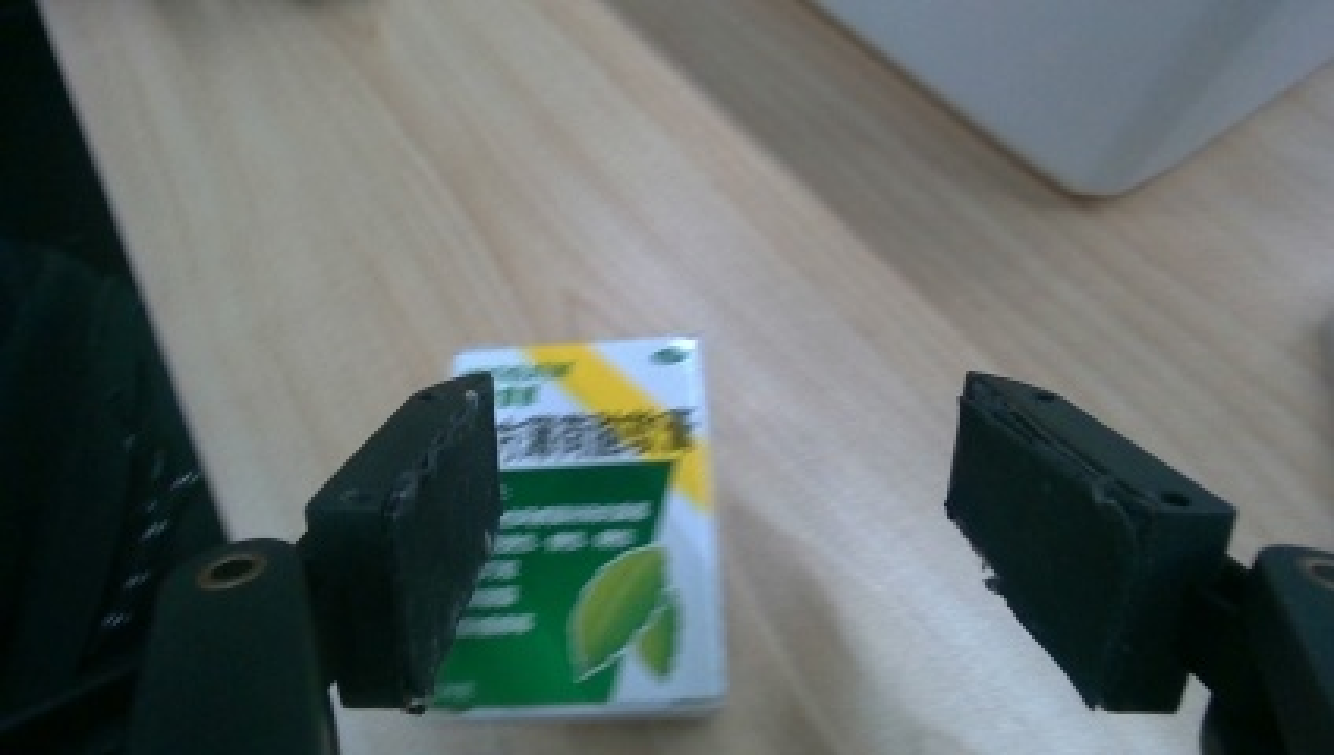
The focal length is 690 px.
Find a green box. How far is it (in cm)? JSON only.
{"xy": [608, 552], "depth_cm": 11.0}
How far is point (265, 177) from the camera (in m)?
0.216
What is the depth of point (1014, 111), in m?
0.186
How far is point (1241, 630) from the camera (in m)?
0.061
